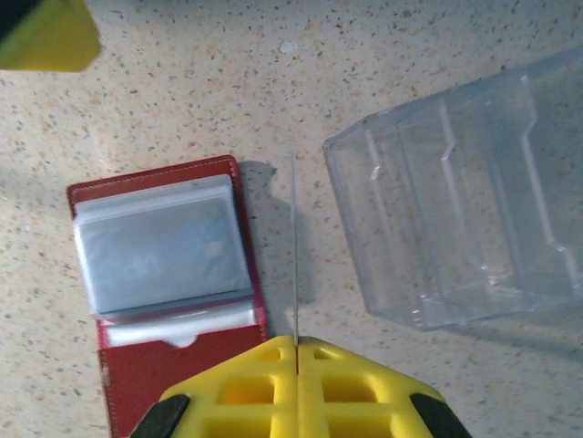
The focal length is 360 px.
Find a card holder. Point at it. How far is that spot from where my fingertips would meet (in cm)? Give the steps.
Where the fingertips would meet: at (298, 355), depth ~ 9.3 cm
Card holder: at (165, 330), depth ~ 21.2 cm
Forward = object depth - fingertip depth = 21.2 - 9.3 = 11.9 cm
Right of the fingertips ~ -7.8 cm
Down from the fingertips ~ 3.0 cm
Total distance = sqrt(forward**2 + right**2 + down**2) = sqrt(11.9**2 + (-7.8)**2 + 3.0**2) = 14.5 cm
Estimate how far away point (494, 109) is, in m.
0.20
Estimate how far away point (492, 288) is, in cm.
20.7
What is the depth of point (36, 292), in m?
0.22
